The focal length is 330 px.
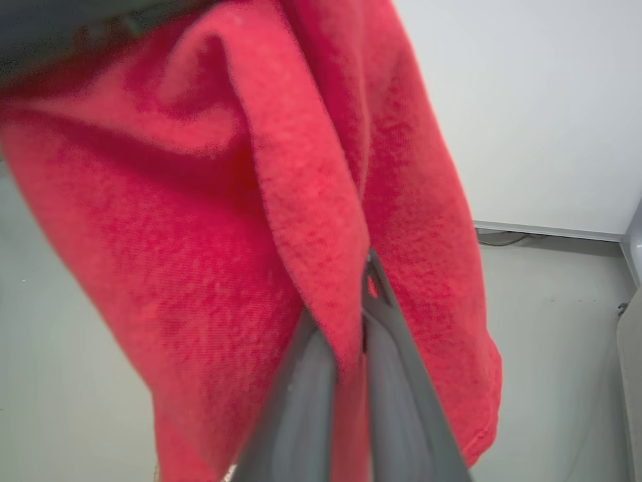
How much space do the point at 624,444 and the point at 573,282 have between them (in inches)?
12.15

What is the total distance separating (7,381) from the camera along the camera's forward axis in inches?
30.01

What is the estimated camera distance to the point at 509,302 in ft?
2.038

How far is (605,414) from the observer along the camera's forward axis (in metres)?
0.440

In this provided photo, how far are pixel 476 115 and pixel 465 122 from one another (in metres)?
0.022

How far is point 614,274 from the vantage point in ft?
1.987

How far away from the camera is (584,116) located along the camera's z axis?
0.481 meters

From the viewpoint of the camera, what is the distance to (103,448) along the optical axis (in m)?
0.592

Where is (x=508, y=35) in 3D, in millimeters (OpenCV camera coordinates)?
(285, -315, 461)

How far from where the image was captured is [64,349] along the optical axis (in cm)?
79.6

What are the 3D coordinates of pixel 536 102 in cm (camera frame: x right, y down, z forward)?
(35.6, -23.2, 50.1)

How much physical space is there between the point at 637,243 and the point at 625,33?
38.5 cm

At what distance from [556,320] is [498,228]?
0.222 m

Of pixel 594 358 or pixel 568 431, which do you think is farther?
pixel 594 358

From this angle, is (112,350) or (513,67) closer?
(513,67)

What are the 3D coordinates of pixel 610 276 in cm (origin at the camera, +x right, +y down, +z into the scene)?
(59.7, 7.3, 60.6)

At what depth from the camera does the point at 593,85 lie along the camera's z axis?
45.0 centimetres

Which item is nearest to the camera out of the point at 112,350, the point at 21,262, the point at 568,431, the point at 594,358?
the point at 568,431

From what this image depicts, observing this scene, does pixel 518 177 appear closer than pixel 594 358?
No

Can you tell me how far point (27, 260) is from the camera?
44.56 inches

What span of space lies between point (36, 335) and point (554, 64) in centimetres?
124.9

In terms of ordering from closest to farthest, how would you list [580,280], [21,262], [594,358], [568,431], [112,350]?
[568,431], [594,358], [580,280], [112,350], [21,262]

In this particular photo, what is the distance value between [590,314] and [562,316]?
0.175 feet
